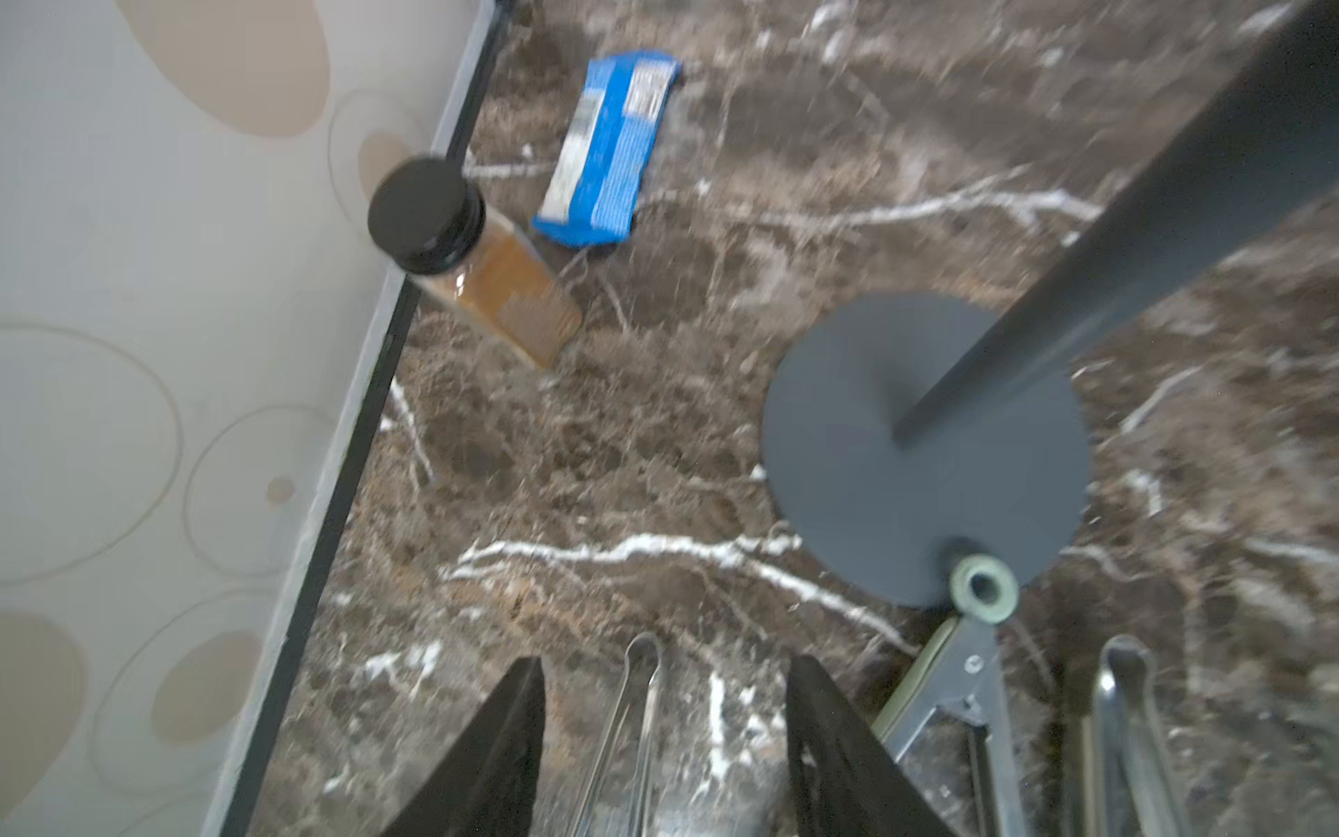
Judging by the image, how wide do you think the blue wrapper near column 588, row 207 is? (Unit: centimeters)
About 5.4 cm
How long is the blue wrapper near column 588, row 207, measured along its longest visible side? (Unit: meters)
About 0.132 m
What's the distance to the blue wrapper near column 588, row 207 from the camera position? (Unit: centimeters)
About 27.5 cm
